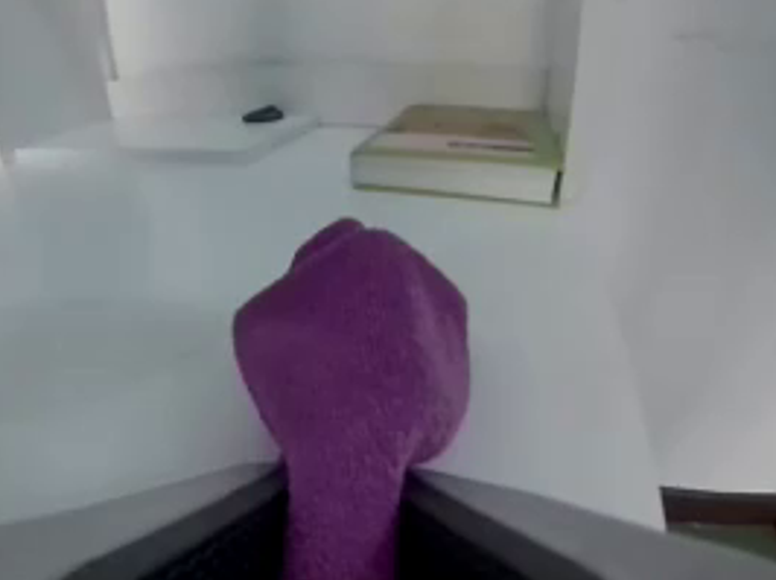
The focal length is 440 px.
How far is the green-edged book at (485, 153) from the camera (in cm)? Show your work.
Physical size ≈ 15.2 cm
Edges: (364, 142), (562, 161)
Apparent size = √((562 - 364)² + (161 - 142)²) = 199 px
Depth = focal length · physical size / apparent size = 440 · 15.2 / 199 = 33.6 cm
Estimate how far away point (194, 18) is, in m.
0.595
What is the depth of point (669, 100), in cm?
44.8
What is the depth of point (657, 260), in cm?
53.5
